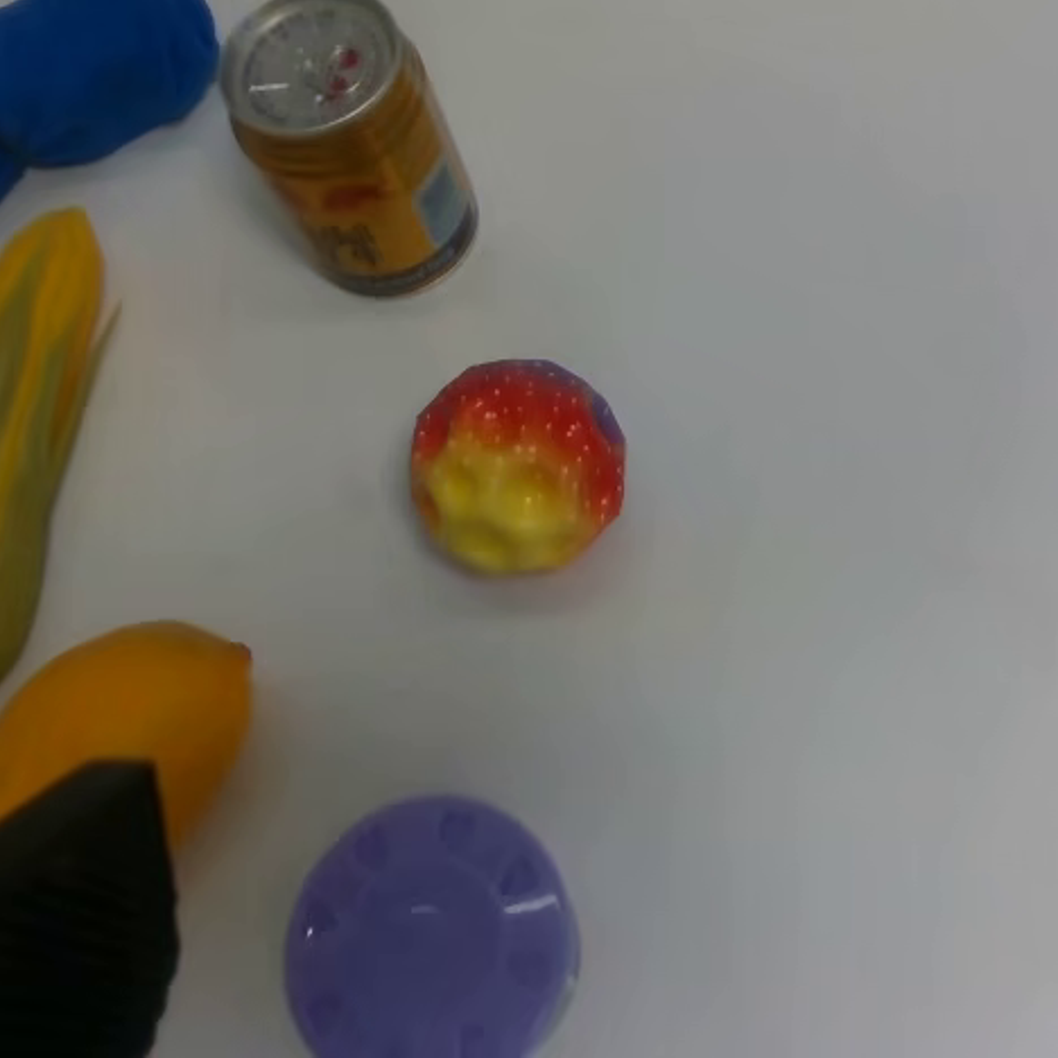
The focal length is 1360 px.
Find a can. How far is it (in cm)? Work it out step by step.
Position in the image: (351, 172)
Opposite edges: (277, 191), (430, 90)
Apparent size = √((430 - 277)² + (191 - 90)²) = 183 px
Actual size ≈ 5.7 cm
Distance = focal length × actual size / apparent size = 1360 × 5.7 / 183 = 42.4 cm
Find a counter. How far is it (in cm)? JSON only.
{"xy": [957, 426], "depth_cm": 44.8}
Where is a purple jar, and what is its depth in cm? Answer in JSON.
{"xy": [432, 932], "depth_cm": 32.9}
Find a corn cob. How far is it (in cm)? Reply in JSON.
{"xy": [10, 448], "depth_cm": 43.1}
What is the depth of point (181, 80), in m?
0.516
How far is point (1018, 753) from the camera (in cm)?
39.9
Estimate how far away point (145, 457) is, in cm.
48.4
